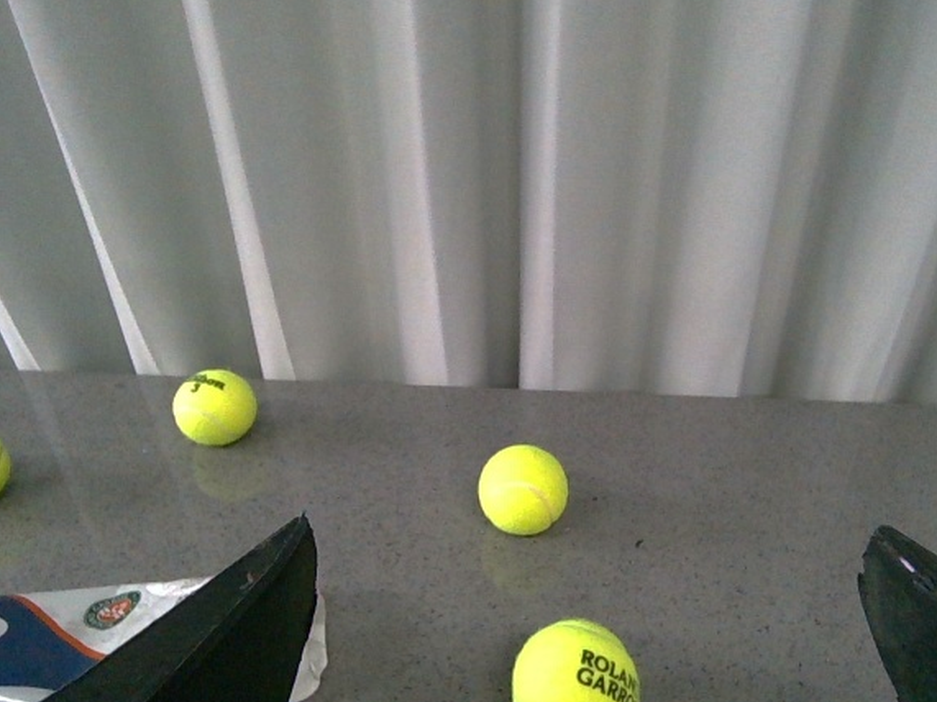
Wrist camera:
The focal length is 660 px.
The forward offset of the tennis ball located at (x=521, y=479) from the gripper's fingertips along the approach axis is 30.2 cm.
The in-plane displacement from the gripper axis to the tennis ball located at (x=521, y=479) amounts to 1.1 cm to the left and 22.1 cm down.
